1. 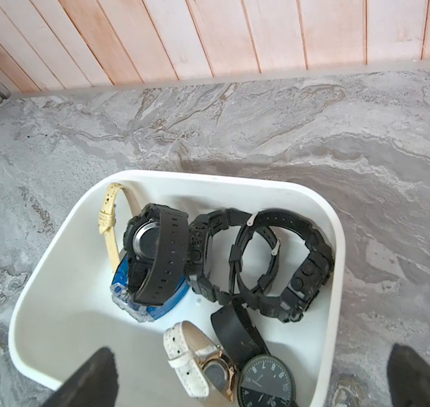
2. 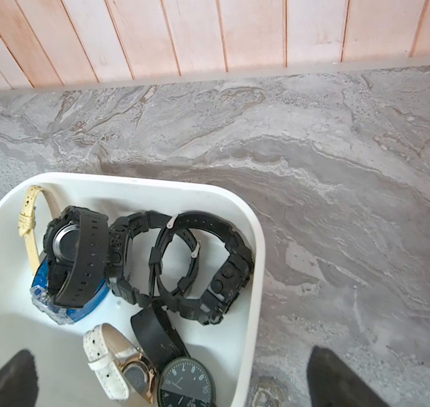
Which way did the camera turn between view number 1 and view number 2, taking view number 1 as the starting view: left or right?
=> right
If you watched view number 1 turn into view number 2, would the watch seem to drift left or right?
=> left
